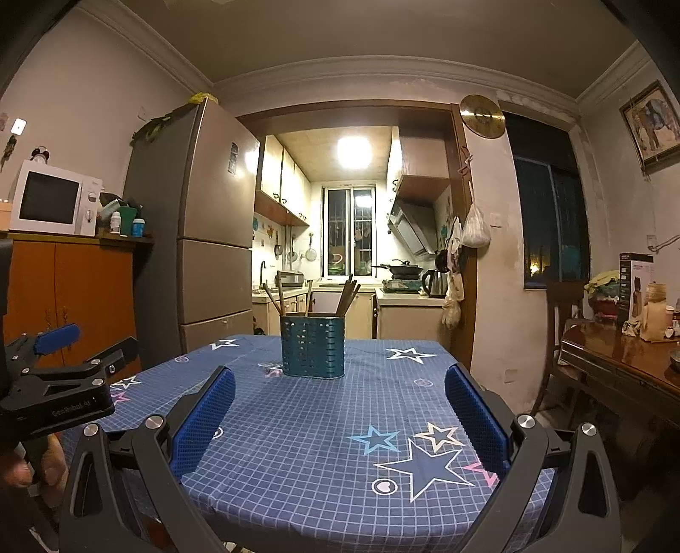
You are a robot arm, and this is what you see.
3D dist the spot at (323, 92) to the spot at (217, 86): 0.948 m
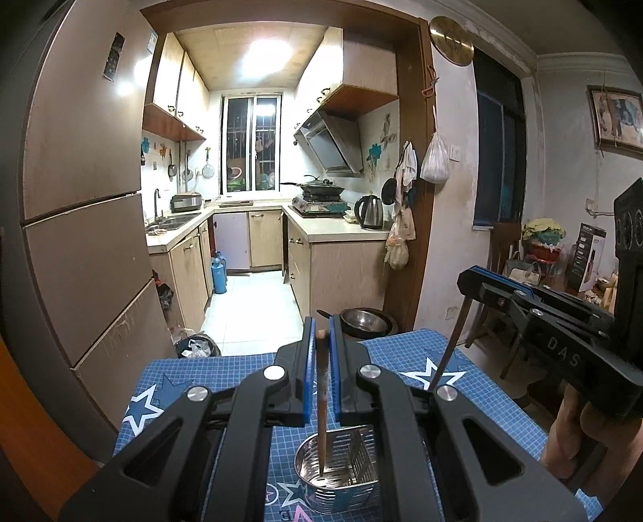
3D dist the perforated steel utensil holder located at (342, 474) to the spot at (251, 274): 2.724 m
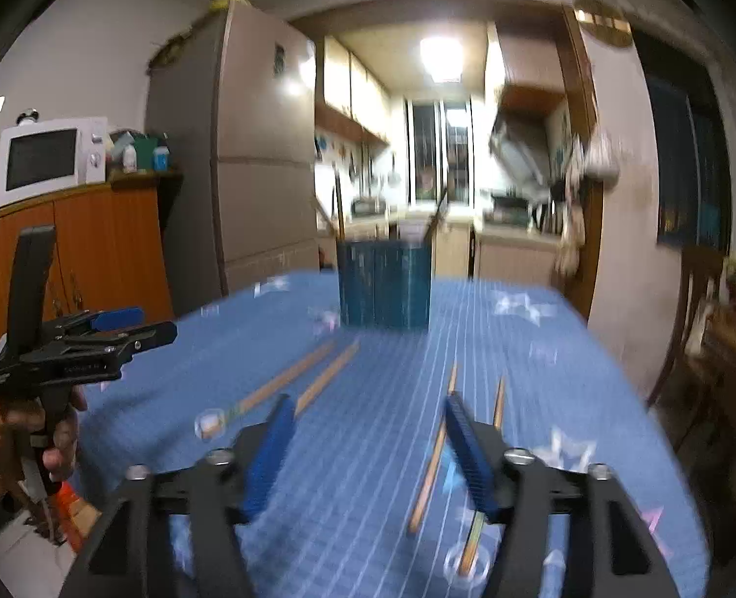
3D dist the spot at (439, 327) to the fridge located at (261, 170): 0.872 m
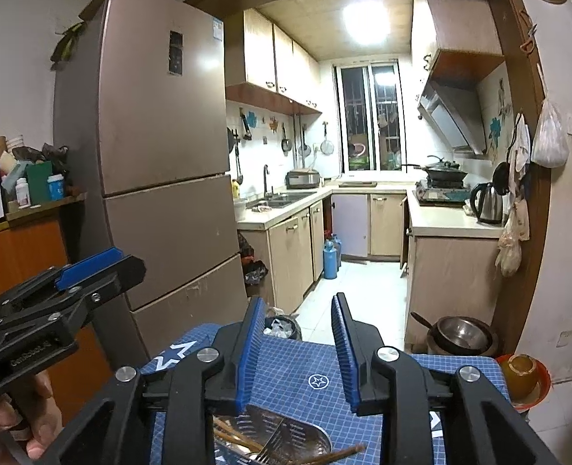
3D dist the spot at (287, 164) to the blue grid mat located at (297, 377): 2.815 m
